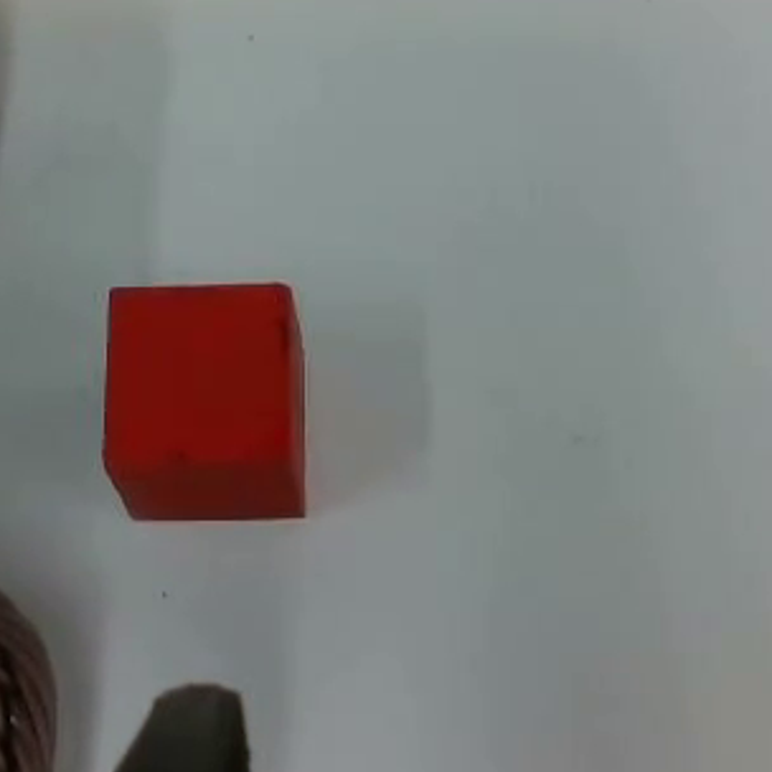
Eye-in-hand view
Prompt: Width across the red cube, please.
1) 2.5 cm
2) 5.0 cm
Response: 2

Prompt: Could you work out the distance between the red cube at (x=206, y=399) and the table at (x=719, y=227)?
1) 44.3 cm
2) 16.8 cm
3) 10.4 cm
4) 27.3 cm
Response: 2

